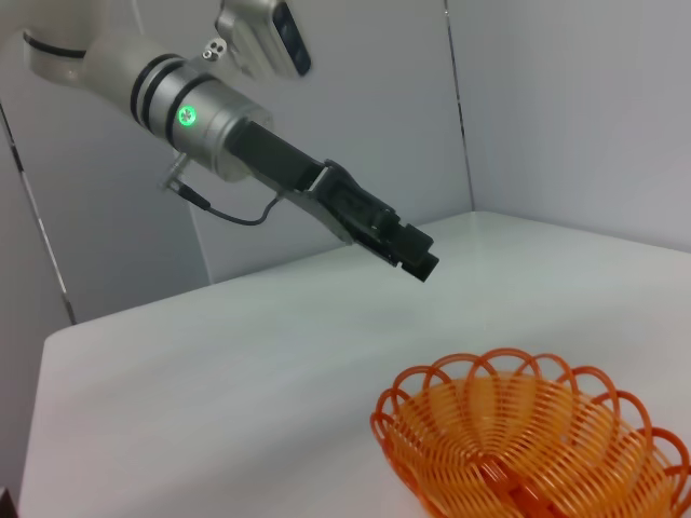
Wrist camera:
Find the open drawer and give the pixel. I can't tell, because I don't see any open drawer.
The spot at [144, 167] and the basket at [529, 442]: which of them is farther from the lens? Tell me briefly. The more distant is the spot at [144, 167].
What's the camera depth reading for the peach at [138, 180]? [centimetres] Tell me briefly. I can't find the peach in this picture.
